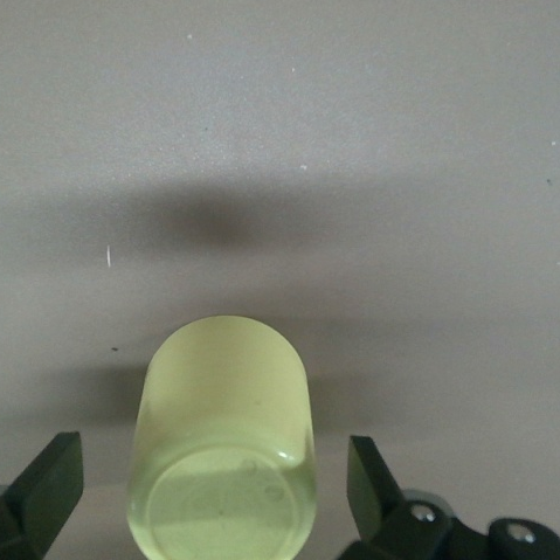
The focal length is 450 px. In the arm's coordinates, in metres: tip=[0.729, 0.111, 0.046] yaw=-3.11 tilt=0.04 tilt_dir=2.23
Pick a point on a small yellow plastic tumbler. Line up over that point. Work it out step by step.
Small yellow plastic tumbler: pixel (223, 449)
Where the gripper would land: (219, 445)
Offset right in the picture ~ 0.003 m
Offset up in the picture ~ 0.019 m
Picture right, in the arm's axes = (cos(yaw), sin(yaw)) = (cos(-3.11), sin(-3.11)) = (-1.000, -0.032)
Picture up, in the arm's axes = (-sin(yaw), cos(yaw)) = (0.032, -1.000)
Move = offset right * picture right + offset up * picture up = 0.003 * (-1.000, -0.032) + 0.019 * (0.032, -1.000) = (-0.002, -0.019) m
New position = tip + move = (0.729, 0.111) + (-0.002, -0.019) = (0.727, 0.092) m
Distance to move = sqrt((-0.002)**2 + (-0.019)**2) = 0.019 m
Lined up before the move (within 0.02 m)? 0.019 < 0.02, so yes
